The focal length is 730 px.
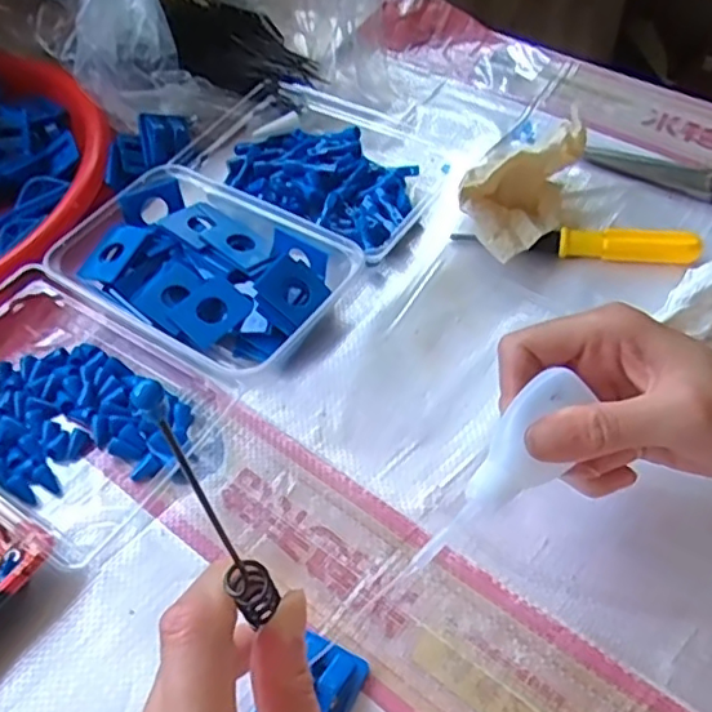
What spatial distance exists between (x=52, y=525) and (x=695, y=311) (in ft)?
1.169

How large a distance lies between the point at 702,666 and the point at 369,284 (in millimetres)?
270

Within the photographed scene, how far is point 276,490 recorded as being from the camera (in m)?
0.367

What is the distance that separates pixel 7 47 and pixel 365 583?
1.671 feet

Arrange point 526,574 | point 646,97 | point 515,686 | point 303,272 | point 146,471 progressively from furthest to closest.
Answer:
point 646,97
point 303,272
point 146,471
point 526,574
point 515,686

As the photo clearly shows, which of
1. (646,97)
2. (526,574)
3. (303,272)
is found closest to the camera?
(526,574)

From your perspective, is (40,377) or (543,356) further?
(40,377)

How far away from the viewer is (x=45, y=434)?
39.2cm

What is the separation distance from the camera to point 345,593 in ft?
1.089

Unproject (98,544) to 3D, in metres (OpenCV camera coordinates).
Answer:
(-0.126, 0.092, 0.356)

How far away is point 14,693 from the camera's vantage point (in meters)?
0.316

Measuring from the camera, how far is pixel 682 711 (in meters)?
0.291

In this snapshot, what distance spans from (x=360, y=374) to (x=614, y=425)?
0.543ft

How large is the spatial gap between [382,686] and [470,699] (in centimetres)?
3.7

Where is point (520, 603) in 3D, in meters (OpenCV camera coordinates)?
(0.073, 0.109, 0.323)

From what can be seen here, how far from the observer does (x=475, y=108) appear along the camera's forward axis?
56.4 centimetres

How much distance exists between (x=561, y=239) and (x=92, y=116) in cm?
33.8

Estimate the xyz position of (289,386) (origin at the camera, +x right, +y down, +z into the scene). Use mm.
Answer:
(-37, 17, 409)

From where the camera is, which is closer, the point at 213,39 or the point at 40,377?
the point at 40,377

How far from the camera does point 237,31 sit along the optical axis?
23.49 inches

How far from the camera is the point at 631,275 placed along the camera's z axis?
0.444 meters

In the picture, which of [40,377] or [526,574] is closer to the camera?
[526,574]

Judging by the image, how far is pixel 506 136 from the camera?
53.5 centimetres
